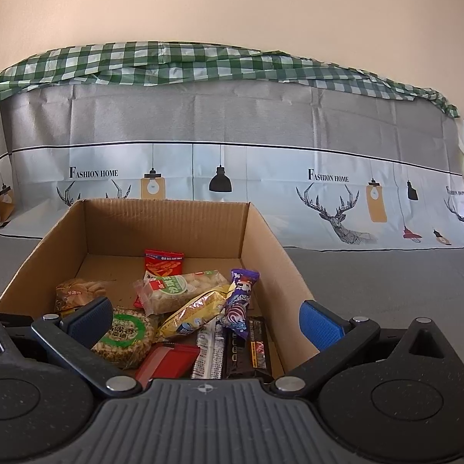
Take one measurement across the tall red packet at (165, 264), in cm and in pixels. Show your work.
Physical span: about 5.8 cm
Edges: (145, 264), (182, 264)
Apparent span = 182 - 145 = 37 px
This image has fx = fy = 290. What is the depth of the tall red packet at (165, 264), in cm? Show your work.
Depth = focal length * physical span / apparent span = 290 * 5.8 / 37 = 45.5 cm
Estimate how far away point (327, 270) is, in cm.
51.5
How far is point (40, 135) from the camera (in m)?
0.619
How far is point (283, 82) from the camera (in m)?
0.680
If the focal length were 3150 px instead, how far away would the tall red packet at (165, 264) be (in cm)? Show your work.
Depth = focal length * physical span / apparent span = 3150 * 5.8 / 37 = 493.8 cm
